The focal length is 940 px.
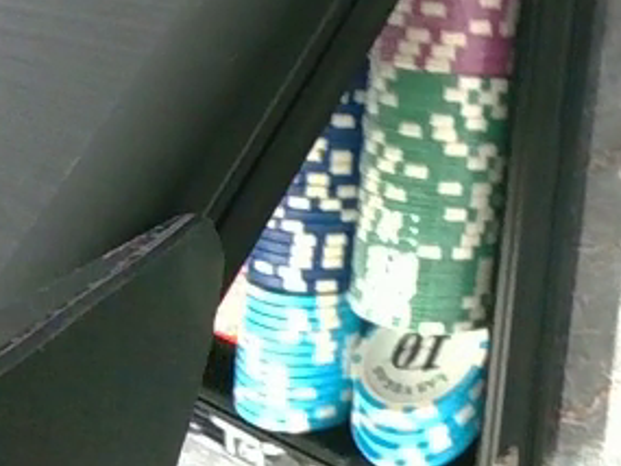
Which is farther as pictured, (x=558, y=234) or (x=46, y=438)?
(x=558, y=234)

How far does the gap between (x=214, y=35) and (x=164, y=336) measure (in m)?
0.054

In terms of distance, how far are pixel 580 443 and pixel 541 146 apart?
0.090 meters

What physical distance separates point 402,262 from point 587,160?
59 millimetres

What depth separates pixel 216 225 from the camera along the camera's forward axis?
0.161 metres

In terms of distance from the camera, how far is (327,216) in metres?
0.267

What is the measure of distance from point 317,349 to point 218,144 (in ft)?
0.427

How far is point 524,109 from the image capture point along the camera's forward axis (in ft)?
0.734

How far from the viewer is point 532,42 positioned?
22.1 cm

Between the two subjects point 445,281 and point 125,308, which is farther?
point 445,281

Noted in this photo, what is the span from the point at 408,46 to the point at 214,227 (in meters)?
0.088

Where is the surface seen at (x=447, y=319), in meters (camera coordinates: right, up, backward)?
(0.036, -0.022, -0.242)

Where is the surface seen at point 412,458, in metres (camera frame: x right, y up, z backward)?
(0.028, -0.059, -0.256)

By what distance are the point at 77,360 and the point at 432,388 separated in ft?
0.519

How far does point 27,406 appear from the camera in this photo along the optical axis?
0.099 metres

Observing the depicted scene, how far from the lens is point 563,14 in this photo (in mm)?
223

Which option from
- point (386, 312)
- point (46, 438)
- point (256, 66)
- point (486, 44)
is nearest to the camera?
point (46, 438)

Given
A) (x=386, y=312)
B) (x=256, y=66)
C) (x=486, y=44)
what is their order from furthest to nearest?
(x=386, y=312), (x=486, y=44), (x=256, y=66)

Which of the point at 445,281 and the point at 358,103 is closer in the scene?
the point at 445,281

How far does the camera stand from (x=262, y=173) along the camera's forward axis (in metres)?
0.165

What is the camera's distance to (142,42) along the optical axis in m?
0.168

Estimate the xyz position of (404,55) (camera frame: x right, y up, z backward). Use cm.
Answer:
(2.3, 4.3, -22.7)

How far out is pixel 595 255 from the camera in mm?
251
